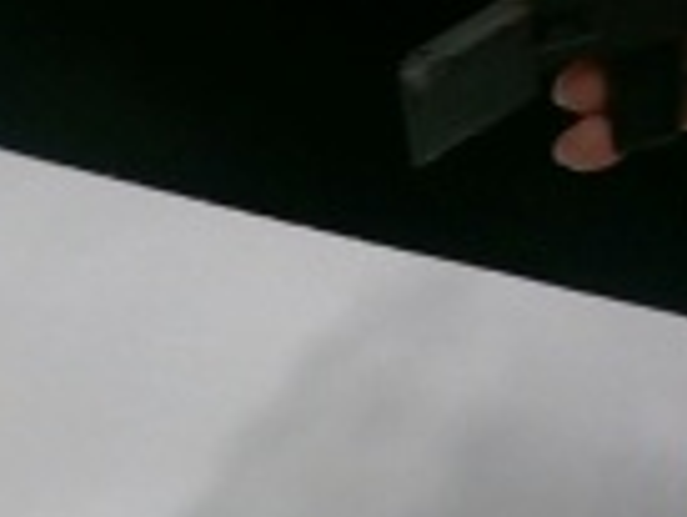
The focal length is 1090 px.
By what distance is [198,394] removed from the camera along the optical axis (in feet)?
1.497

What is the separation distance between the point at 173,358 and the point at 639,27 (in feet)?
0.852

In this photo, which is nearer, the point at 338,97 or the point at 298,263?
the point at 298,263

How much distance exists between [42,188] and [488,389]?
0.919 feet

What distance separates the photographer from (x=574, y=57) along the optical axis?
0.940 ft

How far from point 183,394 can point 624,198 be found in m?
0.799

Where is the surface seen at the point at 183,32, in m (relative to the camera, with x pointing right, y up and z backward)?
(-0.187, 0.255, -1.269)

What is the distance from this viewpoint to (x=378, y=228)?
1.288 m

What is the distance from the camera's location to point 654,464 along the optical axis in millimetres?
453

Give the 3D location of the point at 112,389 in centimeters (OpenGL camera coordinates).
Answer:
(-9.8, -5.5, -45.1)

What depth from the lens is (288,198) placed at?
51.50 inches

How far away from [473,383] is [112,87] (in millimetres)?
950

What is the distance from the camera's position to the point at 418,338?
1.689 feet

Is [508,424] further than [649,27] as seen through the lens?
Yes

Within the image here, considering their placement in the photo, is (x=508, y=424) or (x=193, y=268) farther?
(x=193, y=268)

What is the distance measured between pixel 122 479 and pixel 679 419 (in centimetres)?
23.8

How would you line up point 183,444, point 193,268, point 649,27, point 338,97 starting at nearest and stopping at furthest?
point 649,27
point 183,444
point 193,268
point 338,97

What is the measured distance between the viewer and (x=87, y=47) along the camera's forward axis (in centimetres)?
132.8

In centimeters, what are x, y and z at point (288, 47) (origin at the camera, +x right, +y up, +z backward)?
(-6.6, 22.6, -122.5)

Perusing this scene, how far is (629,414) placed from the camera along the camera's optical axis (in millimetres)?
481

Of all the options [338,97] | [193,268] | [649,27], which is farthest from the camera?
[338,97]

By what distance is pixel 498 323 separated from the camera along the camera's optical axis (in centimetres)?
53.5

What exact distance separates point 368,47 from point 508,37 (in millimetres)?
932
